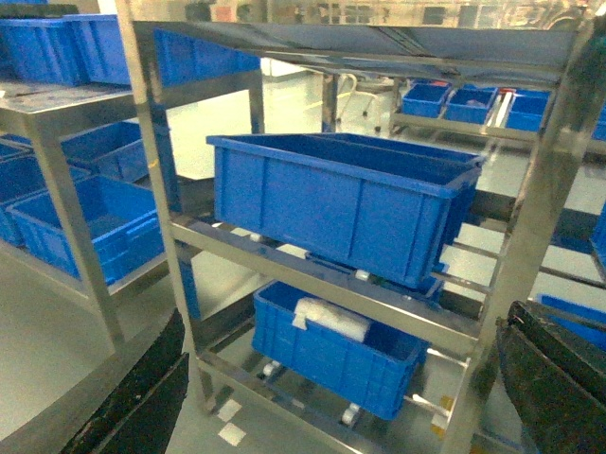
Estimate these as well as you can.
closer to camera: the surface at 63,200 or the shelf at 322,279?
the shelf at 322,279
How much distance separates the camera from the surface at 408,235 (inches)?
22.9 inches
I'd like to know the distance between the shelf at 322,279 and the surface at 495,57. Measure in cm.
41.8 centimeters
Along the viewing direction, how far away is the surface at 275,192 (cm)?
69.6 centimeters
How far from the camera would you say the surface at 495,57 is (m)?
0.541 meters
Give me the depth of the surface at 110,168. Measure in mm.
1566 millimeters
